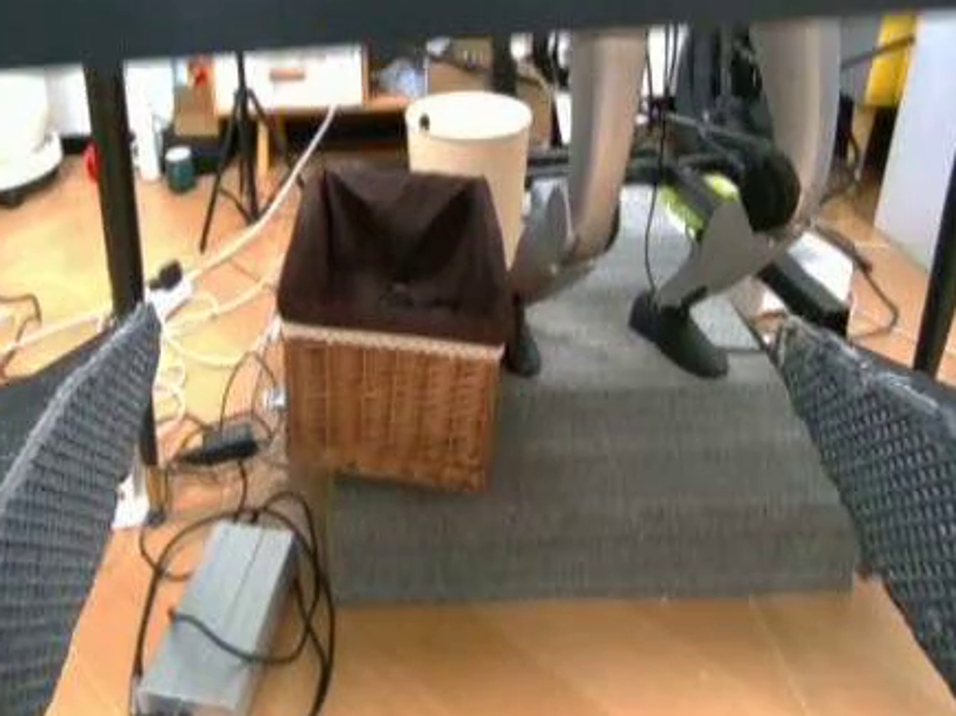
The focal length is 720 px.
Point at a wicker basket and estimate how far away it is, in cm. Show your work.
Pixel: (384, 404)
Opposite edges: (288, 396), (494, 419)
Apparent span = √((494 - 288)² + (419 - 396)²) = 207 px
Real span ≈ 29.5 cm
Distance = focal length · real span / apparent span = 720 · 29.5 / 207 = 102.6 cm
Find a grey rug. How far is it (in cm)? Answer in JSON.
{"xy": [648, 479], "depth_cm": 106.7}
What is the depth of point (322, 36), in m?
0.18
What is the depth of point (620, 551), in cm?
103.3
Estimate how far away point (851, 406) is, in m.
0.08
